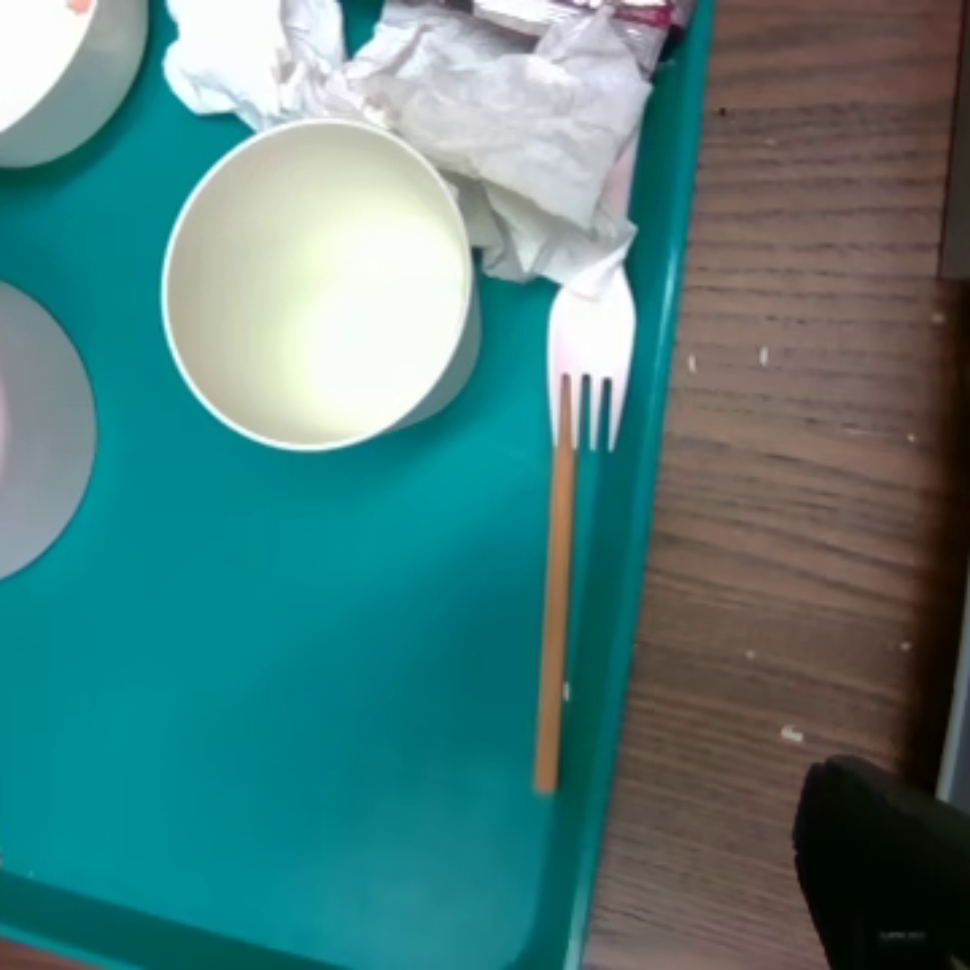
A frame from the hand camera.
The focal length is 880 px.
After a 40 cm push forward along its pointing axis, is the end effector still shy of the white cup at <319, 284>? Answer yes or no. No.
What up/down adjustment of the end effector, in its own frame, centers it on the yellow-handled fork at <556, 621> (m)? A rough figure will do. Down 0.08 m.
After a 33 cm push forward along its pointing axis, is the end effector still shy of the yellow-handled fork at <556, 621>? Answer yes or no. No.
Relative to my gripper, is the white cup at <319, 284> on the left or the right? Left.
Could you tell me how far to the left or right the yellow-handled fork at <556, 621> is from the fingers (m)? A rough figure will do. Right 0.05 m.
